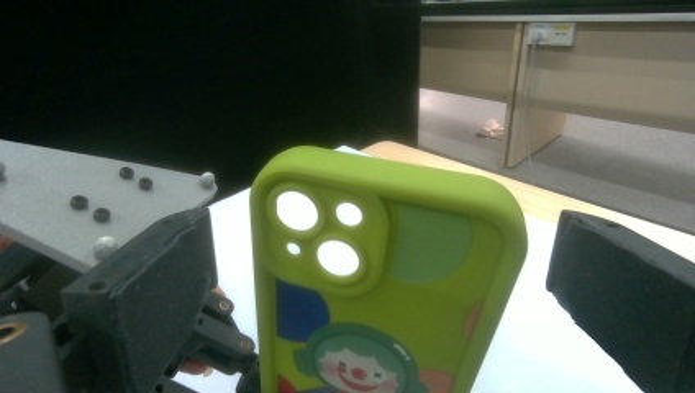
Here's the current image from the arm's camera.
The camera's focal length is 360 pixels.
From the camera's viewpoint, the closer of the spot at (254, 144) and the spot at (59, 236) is the spot at (59, 236).
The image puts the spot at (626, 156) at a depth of 1.75m.
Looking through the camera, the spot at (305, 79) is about 1.28m away.
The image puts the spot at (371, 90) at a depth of 1.55m.
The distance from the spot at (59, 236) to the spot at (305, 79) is 1.27m.
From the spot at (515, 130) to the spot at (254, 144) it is 1.20m.
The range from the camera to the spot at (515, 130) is 1.67m.
